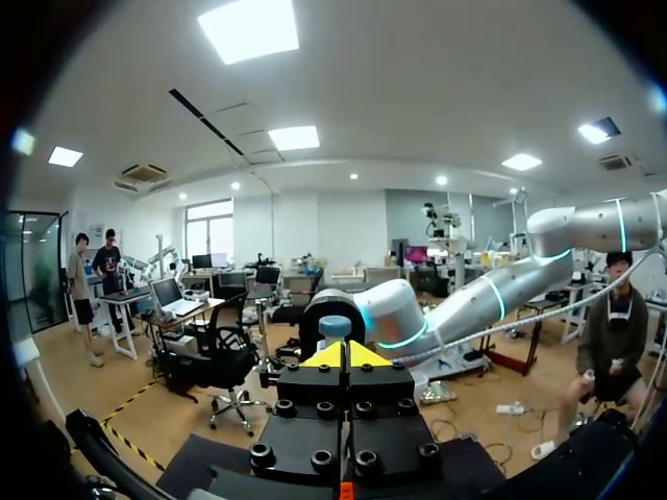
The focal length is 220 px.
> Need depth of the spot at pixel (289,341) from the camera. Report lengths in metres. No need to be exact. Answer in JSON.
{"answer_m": 2.51}
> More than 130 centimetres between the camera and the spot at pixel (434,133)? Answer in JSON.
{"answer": true}
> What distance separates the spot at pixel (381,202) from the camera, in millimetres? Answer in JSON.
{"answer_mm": 4943}
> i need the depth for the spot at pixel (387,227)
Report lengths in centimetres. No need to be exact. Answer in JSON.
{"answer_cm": 500}
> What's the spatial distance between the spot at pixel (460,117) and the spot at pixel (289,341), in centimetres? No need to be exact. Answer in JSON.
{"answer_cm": 337}
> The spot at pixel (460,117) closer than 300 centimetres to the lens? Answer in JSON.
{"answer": true}
